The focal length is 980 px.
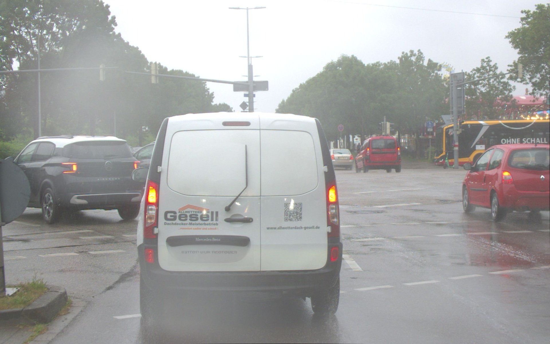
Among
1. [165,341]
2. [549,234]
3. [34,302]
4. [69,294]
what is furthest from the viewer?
[549,234]

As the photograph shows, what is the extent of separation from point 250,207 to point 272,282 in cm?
62

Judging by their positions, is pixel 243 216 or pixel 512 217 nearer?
pixel 243 216

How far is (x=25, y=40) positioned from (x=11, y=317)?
209 feet

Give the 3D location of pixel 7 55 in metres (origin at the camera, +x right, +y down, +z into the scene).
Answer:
(-17.40, -7.33, 64.31)

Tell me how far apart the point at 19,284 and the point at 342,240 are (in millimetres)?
3199

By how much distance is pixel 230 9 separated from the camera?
782 centimetres

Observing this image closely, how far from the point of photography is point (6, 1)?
64499mm

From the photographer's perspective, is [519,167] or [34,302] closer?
[34,302]

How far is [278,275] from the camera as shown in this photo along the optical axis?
782 cm

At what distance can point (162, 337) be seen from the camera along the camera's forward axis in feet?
25.4

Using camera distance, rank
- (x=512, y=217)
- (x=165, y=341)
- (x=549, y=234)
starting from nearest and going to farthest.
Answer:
(x=165, y=341)
(x=549, y=234)
(x=512, y=217)

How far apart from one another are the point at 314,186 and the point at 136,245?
1484 millimetres

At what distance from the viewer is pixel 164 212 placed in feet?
25.5

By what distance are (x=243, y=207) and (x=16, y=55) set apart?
194ft

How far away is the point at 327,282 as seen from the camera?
7.84 metres

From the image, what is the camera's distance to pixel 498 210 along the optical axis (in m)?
19.0

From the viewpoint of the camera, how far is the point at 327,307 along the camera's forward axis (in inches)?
318

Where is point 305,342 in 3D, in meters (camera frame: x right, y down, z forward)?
(0.26, 1.37, 7.79)

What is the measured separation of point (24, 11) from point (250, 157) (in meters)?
61.1

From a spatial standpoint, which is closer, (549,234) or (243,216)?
(243,216)

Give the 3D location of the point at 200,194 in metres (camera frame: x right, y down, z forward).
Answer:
(-0.58, 0.21, 7.78)

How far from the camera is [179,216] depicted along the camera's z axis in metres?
7.78
